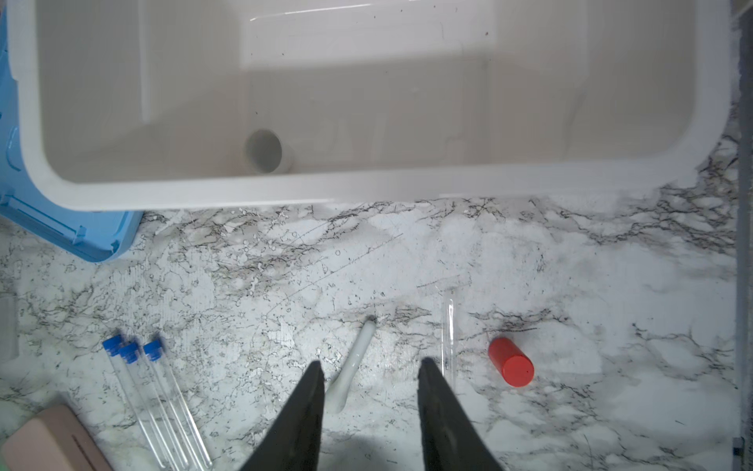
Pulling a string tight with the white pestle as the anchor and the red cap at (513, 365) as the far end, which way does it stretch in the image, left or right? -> right
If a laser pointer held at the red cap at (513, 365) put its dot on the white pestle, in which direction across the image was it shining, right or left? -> left
